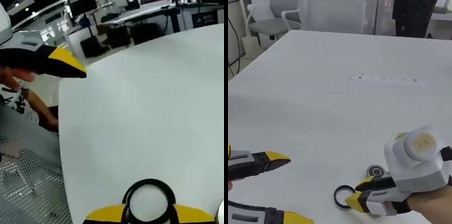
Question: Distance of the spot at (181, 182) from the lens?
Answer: 131 millimetres.

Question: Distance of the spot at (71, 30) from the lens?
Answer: 3601 millimetres.

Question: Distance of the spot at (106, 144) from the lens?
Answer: 209 millimetres.

